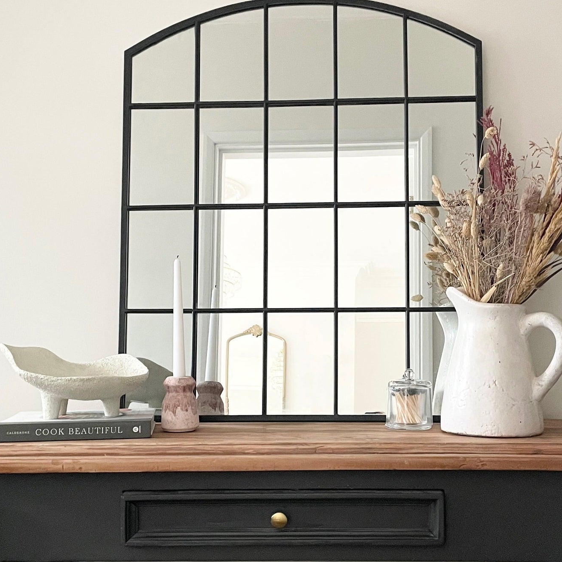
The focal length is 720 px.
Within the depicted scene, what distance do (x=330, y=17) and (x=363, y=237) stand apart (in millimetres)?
551

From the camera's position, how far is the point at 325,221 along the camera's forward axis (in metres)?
1.75

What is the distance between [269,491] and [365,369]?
0.47 metres

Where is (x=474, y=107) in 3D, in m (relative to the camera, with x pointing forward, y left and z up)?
(1.73, -0.47, 0.42)

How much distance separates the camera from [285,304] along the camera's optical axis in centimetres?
174

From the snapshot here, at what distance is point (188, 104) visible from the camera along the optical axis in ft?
5.86

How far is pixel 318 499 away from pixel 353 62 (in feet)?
3.40

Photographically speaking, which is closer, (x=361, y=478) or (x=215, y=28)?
(x=361, y=478)

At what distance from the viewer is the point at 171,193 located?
1777 millimetres

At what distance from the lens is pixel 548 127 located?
1.74 m

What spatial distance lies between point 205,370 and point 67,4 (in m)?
1.00

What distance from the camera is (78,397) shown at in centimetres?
148

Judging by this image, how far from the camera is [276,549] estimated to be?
4.41ft

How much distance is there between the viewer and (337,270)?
5.69 feet

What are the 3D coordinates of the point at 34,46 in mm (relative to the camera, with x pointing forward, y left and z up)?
(1848, 630, 599)

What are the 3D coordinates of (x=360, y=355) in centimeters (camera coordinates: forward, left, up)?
(171, -19, -18)

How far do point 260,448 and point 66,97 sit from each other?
1050 millimetres

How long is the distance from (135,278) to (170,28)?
0.63 meters

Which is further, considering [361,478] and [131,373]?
[131,373]

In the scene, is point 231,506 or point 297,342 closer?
point 231,506

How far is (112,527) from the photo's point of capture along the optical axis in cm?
134
